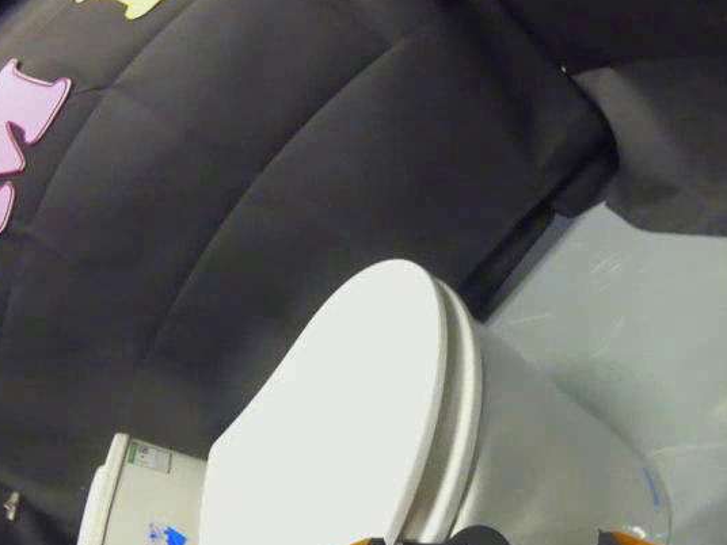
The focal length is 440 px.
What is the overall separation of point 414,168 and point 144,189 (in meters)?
0.527

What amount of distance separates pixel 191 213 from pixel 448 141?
20.01 inches

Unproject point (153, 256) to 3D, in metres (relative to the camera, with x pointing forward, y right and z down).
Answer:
(0.809, -0.430, -0.058)

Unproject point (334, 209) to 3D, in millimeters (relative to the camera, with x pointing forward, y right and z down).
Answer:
(842, -61, -140)

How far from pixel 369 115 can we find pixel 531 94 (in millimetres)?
324

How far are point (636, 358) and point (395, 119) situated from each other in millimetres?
630

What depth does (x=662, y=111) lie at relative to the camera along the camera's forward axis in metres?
0.594

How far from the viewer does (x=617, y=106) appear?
682 mm

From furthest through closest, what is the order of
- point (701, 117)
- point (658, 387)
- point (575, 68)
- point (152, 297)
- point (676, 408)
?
point (152, 297) → point (575, 68) → point (701, 117) → point (658, 387) → point (676, 408)

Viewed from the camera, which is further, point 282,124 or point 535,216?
point 535,216

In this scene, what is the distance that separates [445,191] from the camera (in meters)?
0.862

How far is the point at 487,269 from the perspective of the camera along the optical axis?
96.4cm

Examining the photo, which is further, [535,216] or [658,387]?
[535,216]

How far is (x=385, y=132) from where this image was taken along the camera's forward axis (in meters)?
0.785

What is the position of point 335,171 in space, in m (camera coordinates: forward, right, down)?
(0.808, -0.061, -0.219)

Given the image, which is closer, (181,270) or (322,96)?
(322,96)

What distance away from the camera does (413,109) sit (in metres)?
0.770

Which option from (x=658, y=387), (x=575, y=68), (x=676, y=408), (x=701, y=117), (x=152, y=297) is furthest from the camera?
(x=152, y=297)

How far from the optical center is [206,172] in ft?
2.489

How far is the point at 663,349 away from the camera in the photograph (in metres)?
0.485

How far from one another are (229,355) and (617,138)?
0.982 m

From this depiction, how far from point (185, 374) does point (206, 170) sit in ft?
1.706

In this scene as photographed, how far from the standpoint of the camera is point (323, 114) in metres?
0.749
